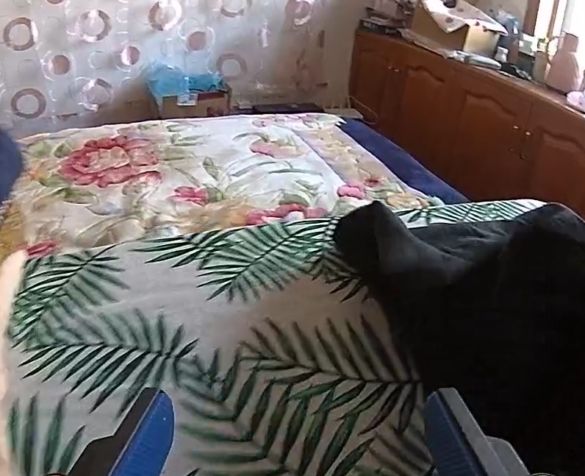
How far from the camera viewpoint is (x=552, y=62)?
4.416ft

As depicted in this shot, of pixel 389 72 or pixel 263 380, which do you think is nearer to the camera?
pixel 263 380

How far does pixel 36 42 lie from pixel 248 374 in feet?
5.870

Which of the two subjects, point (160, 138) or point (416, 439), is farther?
point (160, 138)

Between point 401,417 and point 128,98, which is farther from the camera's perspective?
point 128,98

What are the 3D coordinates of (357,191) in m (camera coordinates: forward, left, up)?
(1.015, -0.146, 0.106)

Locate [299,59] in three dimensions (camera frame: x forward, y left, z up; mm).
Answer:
(1963, -30, 816)

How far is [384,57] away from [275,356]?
190.6cm

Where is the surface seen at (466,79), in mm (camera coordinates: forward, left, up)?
(1499, -626, 591)

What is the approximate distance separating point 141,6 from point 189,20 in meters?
0.212

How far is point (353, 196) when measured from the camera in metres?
0.988

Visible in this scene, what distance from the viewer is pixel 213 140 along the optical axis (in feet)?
3.905

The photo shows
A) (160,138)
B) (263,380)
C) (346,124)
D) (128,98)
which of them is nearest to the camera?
(263,380)

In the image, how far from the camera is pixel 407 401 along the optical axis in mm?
218

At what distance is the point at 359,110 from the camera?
2120mm

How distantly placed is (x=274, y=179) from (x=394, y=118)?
42.48 inches

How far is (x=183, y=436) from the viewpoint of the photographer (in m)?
0.189

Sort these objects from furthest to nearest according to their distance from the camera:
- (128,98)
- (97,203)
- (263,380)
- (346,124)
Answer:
1. (128,98)
2. (346,124)
3. (97,203)
4. (263,380)

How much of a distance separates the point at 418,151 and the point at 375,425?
1725 mm

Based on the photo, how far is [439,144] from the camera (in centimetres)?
168.7

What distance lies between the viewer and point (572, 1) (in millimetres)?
1377

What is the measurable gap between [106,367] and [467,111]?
1.592 m

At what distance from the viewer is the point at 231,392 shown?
8.42 inches
